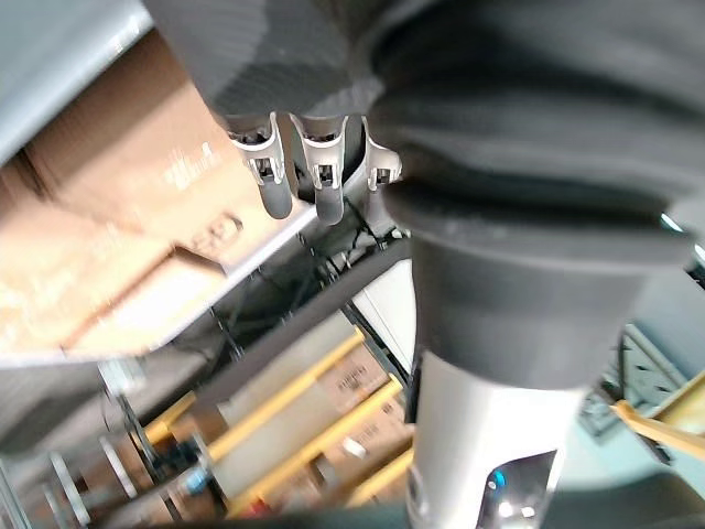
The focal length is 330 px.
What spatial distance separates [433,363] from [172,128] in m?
0.305

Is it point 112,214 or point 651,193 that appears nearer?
point 651,193

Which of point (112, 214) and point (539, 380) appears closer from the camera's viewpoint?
point (539, 380)

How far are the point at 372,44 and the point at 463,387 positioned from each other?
0.226 feet

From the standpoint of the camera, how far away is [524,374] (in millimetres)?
64

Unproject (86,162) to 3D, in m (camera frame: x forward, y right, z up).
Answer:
(0.261, -0.216, 0.087)

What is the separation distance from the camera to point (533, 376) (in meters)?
0.064

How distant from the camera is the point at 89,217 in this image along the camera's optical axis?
0.298 metres

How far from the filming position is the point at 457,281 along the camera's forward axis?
2.49 inches

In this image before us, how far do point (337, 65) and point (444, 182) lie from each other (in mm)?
36

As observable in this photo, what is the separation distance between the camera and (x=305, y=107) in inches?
3.35

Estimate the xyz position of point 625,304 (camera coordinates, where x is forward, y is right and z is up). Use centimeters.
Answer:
(6.0, 4.8, -0.6)

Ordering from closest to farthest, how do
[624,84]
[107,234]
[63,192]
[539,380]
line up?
[624,84], [539,380], [63,192], [107,234]

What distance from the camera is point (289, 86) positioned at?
79 millimetres

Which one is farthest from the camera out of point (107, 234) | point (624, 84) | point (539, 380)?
point (107, 234)

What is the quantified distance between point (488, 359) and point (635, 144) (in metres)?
0.042

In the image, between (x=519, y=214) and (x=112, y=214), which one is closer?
(x=519, y=214)

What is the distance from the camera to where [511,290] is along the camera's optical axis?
0.192 feet

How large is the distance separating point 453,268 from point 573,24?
0.038 metres

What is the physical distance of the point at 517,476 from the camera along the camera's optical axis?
0.249 feet

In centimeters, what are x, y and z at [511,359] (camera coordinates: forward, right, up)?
(6.4, 2.9, -1.6)

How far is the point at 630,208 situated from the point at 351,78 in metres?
0.059

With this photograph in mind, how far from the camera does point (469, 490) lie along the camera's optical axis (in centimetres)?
7.8
